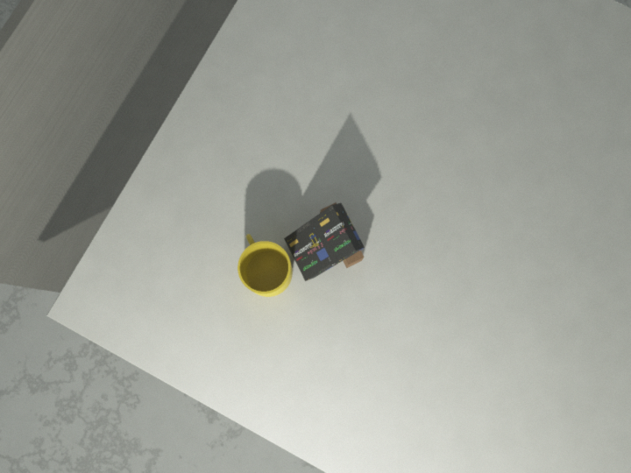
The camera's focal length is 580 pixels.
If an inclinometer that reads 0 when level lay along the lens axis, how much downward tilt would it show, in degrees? 81
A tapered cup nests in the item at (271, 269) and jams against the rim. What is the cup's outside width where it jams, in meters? 0.089
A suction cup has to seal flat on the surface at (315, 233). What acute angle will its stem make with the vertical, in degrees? 43
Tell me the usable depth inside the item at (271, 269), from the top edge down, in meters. 0.097
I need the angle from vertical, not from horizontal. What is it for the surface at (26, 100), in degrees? 0
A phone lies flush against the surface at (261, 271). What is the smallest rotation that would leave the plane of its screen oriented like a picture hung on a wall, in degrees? 90
